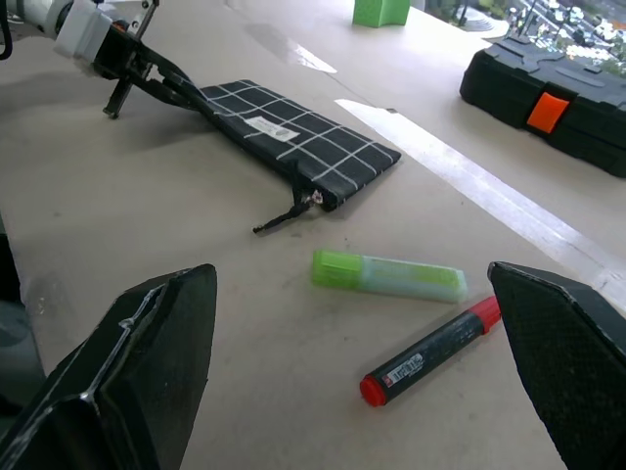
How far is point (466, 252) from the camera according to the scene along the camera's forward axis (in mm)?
285

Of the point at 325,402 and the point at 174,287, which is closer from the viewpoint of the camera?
the point at 174,287

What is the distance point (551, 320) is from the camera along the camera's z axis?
2.94 inches

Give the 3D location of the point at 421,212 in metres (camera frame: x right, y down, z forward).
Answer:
(0.091, -0.018, 0.311)

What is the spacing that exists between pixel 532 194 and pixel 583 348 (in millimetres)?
326

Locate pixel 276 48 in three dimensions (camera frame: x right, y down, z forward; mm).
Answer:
(-44, -255, 519)

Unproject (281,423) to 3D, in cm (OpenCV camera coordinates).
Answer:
(-1.4, 9.5, 19.4)

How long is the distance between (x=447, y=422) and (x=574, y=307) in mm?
157

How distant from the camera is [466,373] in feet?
0.716

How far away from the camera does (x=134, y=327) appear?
0.215 feet

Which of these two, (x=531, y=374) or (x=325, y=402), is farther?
(x=325, y=402)

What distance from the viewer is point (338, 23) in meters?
0.608

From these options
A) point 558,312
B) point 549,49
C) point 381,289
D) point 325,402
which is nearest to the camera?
point 558,312

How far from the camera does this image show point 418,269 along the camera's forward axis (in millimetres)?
255

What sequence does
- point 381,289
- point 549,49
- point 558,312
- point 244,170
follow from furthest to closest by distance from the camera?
1. point 549,49
2. point 244,170
3. point 381,289
4. point 558,312

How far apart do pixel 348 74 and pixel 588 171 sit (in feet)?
0.941

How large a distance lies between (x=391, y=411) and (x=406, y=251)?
11.6 cm

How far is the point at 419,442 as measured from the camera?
0.628ft

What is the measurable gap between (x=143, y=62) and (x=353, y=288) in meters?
0.279

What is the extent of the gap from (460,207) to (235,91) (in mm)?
260

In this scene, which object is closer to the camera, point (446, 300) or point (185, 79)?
point (446, 300)

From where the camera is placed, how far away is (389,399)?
0.633 ft

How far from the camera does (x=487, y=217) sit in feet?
1.035
